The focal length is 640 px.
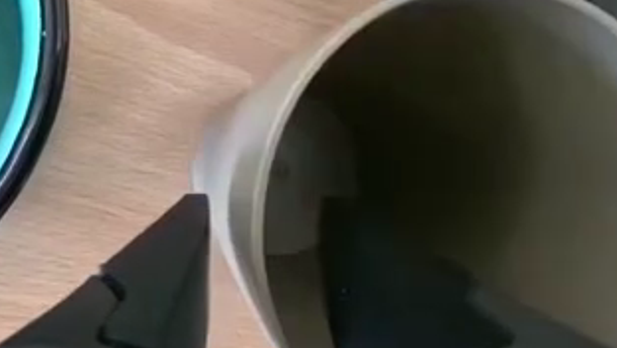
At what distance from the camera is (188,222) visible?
0.092 metres

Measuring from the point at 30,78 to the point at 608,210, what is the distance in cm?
10.7

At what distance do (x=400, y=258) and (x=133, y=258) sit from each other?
33mm

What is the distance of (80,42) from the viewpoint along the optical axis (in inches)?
8.50

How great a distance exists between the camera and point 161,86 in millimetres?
228

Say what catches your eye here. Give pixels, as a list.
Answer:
- small handleless cup [481, 194]

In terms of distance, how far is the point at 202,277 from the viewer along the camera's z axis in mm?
89

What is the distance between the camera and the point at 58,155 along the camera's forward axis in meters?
0.217

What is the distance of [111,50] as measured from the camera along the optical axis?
220mm

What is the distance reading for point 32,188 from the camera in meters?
0.215

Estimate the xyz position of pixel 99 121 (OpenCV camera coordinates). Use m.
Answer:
(-0.075, -0.018, 0.221)

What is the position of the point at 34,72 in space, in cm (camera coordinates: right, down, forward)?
(-4.9, -1.8, 10.8)

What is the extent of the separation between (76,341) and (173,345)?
1.1cm

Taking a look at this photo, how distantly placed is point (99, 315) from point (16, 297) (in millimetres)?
174

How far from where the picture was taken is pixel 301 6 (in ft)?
0.800
